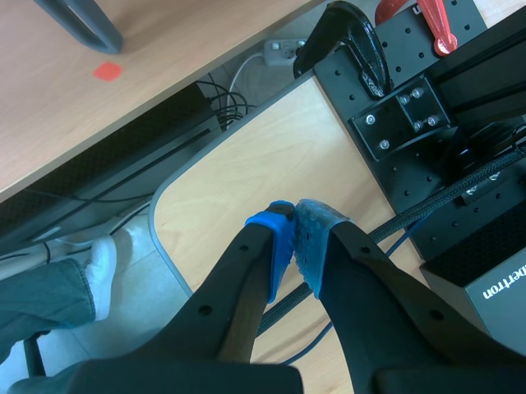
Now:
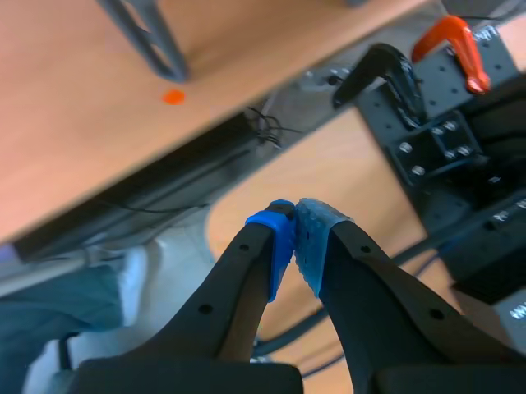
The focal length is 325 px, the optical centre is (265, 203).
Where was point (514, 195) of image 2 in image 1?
[486, 168]
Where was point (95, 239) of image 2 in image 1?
[49, 233]
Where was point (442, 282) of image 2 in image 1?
[412, 263]
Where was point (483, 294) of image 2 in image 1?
[454, 274]
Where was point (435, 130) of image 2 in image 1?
[400, 100]
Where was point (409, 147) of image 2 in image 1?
[374, 119]
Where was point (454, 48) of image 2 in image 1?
[420, 6]
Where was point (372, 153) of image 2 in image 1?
[335, 128]
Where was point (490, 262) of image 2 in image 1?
[461, 239]
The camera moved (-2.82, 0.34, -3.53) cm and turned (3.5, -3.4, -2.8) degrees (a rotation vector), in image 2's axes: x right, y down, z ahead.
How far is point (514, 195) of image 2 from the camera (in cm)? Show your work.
Match in image 1: (486, 168)
Lens distortion: small
Corrected for the turn = (486, 168) rotated by (-3.5, 3.4, 2.8) degrees = (516, 199)
Disparity in y = 199 - 195 = 4 px, too small to triangulate
Depth ≈ 31.1 cm
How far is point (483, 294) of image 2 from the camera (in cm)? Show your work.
Match in image 1: (454, 274)
Lens distortion: small
Corrected for the turn = (454, 274) rotated by (-3.5, 3.4, 2.8) degrees = (480, 308)
Disparity in y = 308 - 294 = 14 px
Pixels from centre = 308 - 203 = 105 px
Depth = (focal length * move down - pixels from centre * move ahead) / disparity = (325 * 0.34 - 105 * (-3.53)) / 14 = (110.5 - (-370.65)) / 14 = 481.15 / 14 = 34.4 cm
